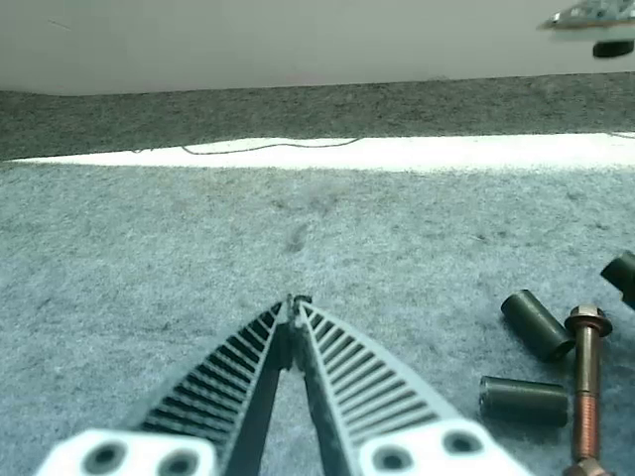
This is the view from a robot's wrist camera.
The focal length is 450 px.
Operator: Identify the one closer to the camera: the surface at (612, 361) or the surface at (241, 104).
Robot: surface at (612, 361)
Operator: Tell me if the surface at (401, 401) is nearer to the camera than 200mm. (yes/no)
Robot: yes
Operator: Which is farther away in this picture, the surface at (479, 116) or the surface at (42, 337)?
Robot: surface at (479, 116)
